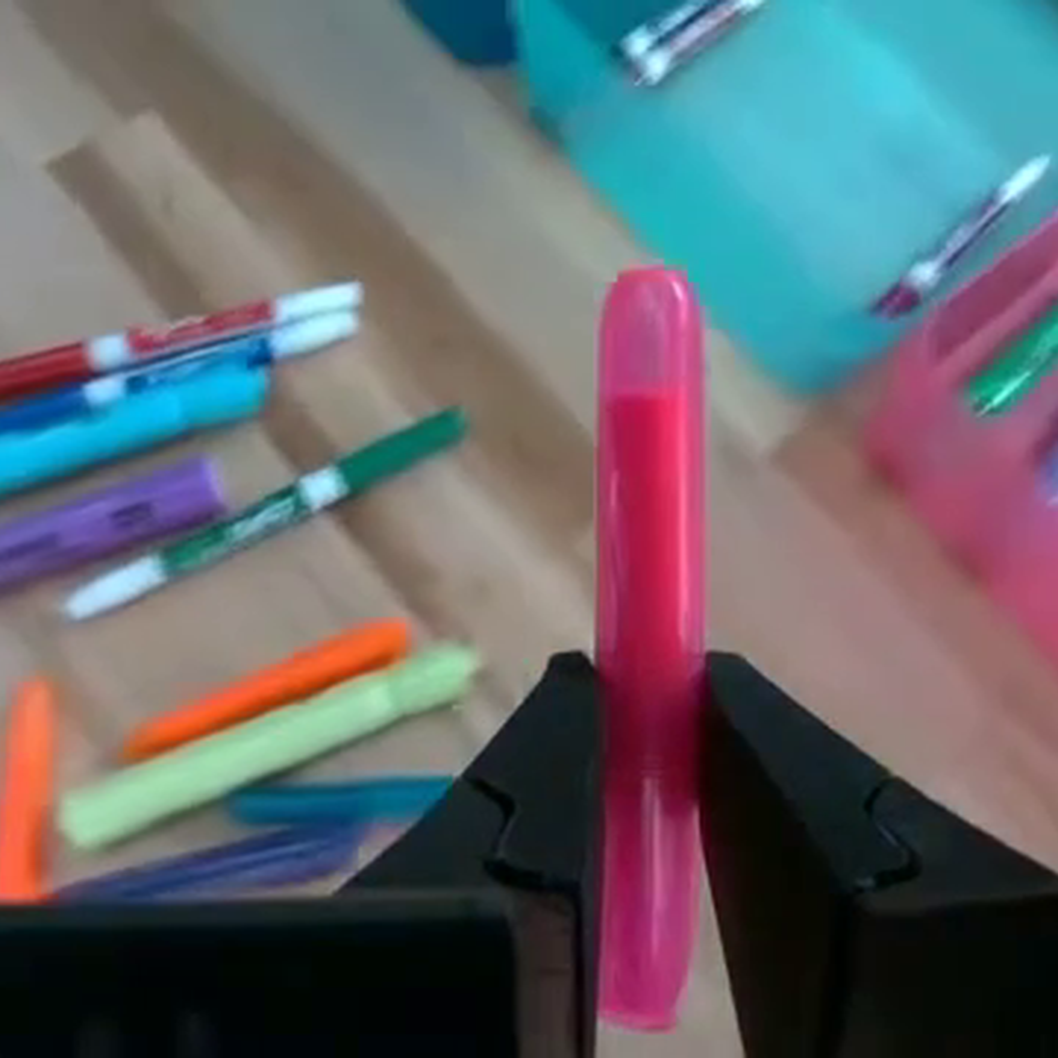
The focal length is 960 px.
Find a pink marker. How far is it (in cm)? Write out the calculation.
Location: (648, 530)
Edge pixels: (598, 648), (703, 648)
Apparent span = 703 - 598 = 105 px
True span ≈ 1.1 cm
Depth = focal length * true span / apparent span = 960 * 1.1 / 105 = 10.1 cm
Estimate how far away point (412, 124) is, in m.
0.366
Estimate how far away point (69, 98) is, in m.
0.352
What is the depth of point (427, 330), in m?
0.339
